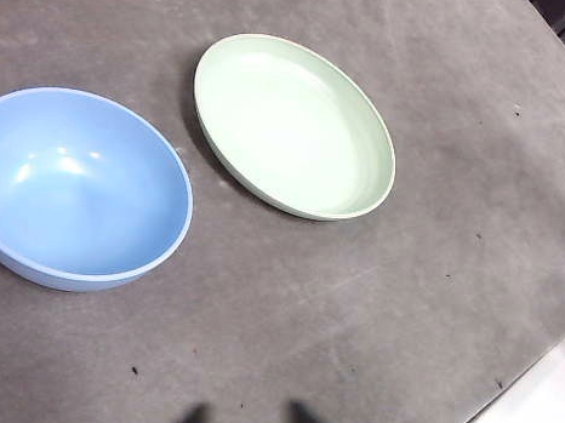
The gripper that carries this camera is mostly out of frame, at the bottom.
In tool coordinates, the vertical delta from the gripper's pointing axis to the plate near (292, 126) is three centimetres up.
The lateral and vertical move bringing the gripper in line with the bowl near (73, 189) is twelve centimetres left and zero centimetres up.
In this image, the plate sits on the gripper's right.
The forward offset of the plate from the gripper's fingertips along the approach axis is forty-three centimetres.
